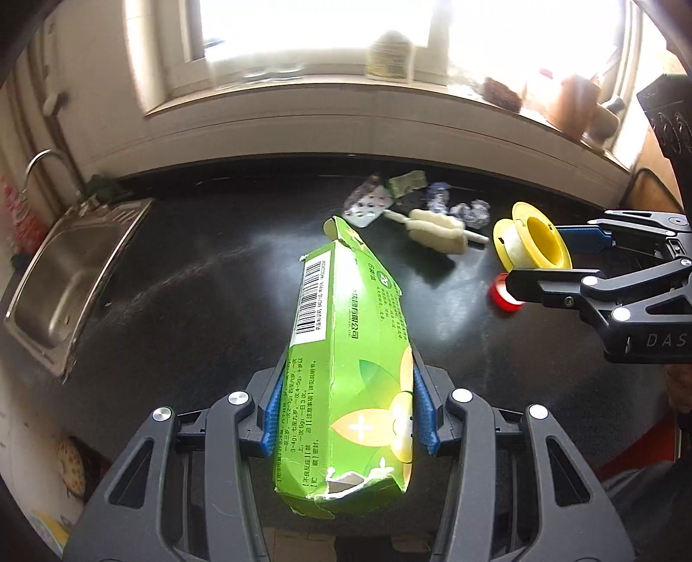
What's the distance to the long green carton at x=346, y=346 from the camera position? 88 mm.
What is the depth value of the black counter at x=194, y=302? 293 mm.
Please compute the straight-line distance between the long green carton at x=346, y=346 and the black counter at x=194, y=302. 280 mm.
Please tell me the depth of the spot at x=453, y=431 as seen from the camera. 67 mm.
